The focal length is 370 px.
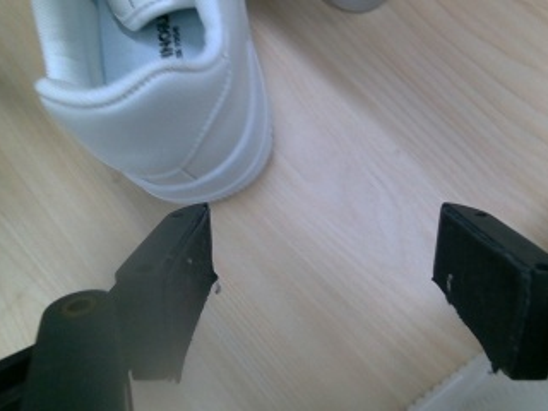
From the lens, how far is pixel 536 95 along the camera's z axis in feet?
0.674

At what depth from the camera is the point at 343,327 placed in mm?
192

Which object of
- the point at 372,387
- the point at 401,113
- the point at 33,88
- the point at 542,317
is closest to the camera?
the point at 542,317

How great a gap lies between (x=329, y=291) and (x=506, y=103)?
0.148 meters

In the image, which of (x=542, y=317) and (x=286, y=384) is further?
(x=286, y=384)

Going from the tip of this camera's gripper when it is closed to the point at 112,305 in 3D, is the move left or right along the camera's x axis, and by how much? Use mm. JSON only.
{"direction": "left", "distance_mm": 43}

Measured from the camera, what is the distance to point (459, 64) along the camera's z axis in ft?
0.703

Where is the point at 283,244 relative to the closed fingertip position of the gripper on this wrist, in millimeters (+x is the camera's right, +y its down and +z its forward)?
(-9, 15, 92)

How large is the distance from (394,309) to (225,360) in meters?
0.092

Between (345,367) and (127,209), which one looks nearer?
(345,367)

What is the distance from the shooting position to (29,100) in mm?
237

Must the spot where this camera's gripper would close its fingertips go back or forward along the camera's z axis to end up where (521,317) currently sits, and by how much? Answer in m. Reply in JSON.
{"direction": "back", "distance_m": 0.045}

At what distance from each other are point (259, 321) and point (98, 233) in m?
0.104

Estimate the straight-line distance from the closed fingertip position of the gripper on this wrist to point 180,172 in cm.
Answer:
8.3

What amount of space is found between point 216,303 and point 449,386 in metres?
0.124

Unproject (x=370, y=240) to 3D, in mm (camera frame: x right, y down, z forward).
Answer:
(52, 19, 199)

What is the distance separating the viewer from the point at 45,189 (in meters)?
0.224

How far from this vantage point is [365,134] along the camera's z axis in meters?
0.211

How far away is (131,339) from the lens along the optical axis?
7.1cm

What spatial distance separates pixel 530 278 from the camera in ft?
0.214

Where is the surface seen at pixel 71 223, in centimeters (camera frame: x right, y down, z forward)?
(-11.6, 1.0, 21.8)

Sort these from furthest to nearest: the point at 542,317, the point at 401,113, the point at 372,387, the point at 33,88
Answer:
1. the point at 33,88
2. the point at 401,113
3. the point at 372,387
4. the point at 542,317

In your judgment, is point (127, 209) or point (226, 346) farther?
point (127, 209)

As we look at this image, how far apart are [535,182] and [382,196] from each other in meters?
0.084

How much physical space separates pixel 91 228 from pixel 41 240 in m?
0.029

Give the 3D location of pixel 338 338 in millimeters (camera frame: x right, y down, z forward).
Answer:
(33, 69, 191)

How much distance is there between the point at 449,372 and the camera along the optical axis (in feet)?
0.597
